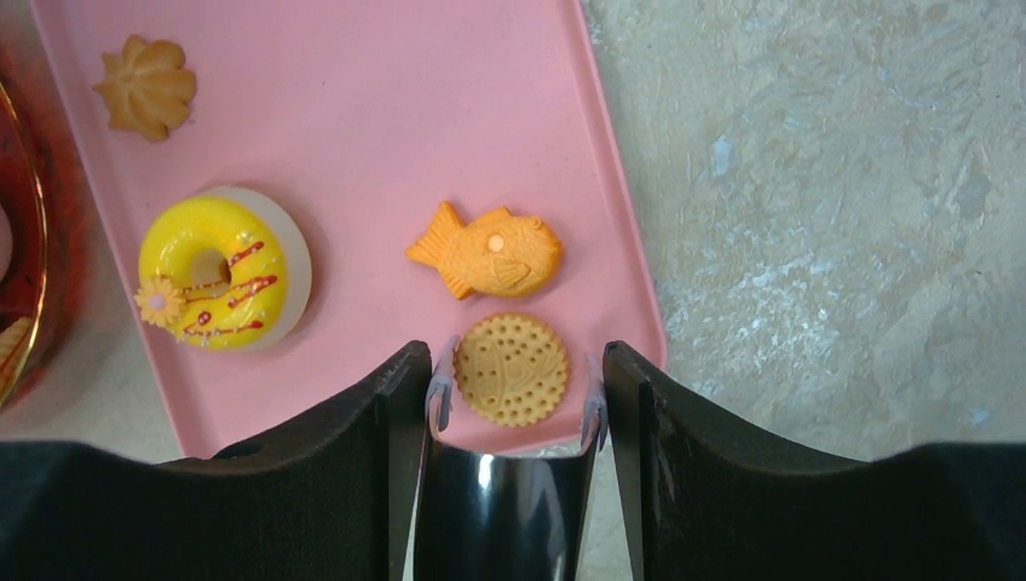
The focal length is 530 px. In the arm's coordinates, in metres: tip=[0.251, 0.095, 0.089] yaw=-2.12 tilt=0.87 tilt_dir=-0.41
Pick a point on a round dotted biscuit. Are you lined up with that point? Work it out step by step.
Round dotted biscuit: pixel (511, 363)
Going straight down, the gripper lands at: (547, 327)
Gap right in the image ≈ -0.014 m
Gap up in the image ≈ -0.015 m
Image right, in the arm's axes = (cos(yaw), sin(yaw)) = (cos(-2.12), sin(-2.12)) = (-0.522, -0.853)
Image up, in the arm's axes = (-sin(yaw), cos(yaw)) = (0.853, -0.522)
Move = gap right * image right + gap up * image up = -0.014 * (-0.522, -0.853) + (-0.015) * (0.853, -0.522) = (-0.005, 0.020) m
Target = tip + move = (0.251, 0.095) + (-0.005, 0.020) = (0.246, 0.115) m
Distance to move = sqrt((-0.005)^2 + 0.020^2) = 0.021 m
Lined up (within 0.02 m)? 0.021 >= 0.02, so no
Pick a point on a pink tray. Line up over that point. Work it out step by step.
Pink tray: pixel (363, 121)
Going straight down, the gripper lands at: (547, 327)
Gap right in the image ≈ -0.077 m
Gap up in the image ≈ 0.088 m
Image right, in the arm's axes = (cos(yaw), sin(yaw)) = (cos(-2.12), sin(-2.12)) = (-0.522, -0.853)
Image up, in the arm's axes = (-sin(yaw), cos(yaw)) = (0.853, -0.522)
Move = gap right * image right + gap up * image up = -0.077 * (-0.522, -0.853) + 0.088 * (0.853, -0.522) = (0.115, 0.020) m
Target = tip + move = (0.251, 0.095) + (0.115, 0.020) = (0.366, 0.115) m
Distance to move = sqrt(0.115^2 + 0.020^2) = 0.117 m
Lined up before moving (within 0.02 m)? 0.117 >= 0.02, so no
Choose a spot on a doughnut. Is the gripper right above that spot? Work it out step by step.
Doughnut: pixel (215, 272)
Going straight down, the gripper lands at: (547, 327)
Gap right in the image ≈ -0.136 m
Gap up in the image ≈ 0.023 m
Image right, in the arm's axes = (cos(yaw), sin(yaw)) = (cos(-2.12), sin(-2.12)) = (-0.522, -0.853)
Image up, in the arm's axes = (-sin(yaw), cos(yaw)) = (0.853, -0.522)
Move = gap right * image right + gap up * image up = -0.136 * (-0.522, -0.853) + 0.023 * (0.853, -0.522) = (0.091, 0.104) m
Target = tip + move = (0.251, 0.095) + (0.091, 0.104) = (0.342, 0.199) m
Distance to move = sqrt(0.091^2 + 0.104^2) = 0.138 m
Lined up (within 0.02 m)? 0.138 >= 0.02, so no
